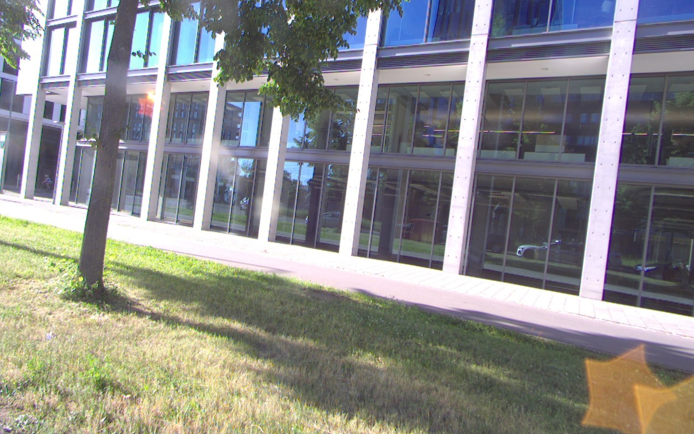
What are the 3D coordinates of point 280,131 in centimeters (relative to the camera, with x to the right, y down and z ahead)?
(-267, -328, 1717)

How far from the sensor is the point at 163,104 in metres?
20.7

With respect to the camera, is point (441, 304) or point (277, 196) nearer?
point (441, 304)

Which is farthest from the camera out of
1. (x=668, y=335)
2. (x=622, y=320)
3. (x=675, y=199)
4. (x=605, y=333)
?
(x=675, y=199)

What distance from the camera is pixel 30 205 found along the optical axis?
21.8m

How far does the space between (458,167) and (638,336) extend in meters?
6.92

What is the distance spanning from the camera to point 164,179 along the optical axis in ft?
84.3

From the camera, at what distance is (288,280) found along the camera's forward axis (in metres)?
8.79

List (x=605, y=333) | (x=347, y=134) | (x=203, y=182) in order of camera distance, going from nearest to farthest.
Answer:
(x=605, y=333)
(x=203, y=182)
(x=347, y=134)

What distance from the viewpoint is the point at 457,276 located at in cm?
1342

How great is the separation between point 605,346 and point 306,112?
19.6ft

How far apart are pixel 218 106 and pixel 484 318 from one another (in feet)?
49.6

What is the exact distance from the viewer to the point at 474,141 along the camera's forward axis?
45.1 feet

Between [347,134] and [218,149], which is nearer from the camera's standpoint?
[218,149]

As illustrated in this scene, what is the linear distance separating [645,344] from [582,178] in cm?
758

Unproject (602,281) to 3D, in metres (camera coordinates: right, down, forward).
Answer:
(6.77, 1.63, 12.05)

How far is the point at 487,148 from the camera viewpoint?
17.0 meters

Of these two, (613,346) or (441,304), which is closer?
(613,346)

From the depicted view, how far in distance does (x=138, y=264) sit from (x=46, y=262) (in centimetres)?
157

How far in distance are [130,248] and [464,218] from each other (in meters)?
9.69

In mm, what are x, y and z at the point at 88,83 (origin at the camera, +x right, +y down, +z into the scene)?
(-14768, -7327, 23853)

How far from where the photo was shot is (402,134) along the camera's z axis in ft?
61.1

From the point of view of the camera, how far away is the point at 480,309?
8.82m
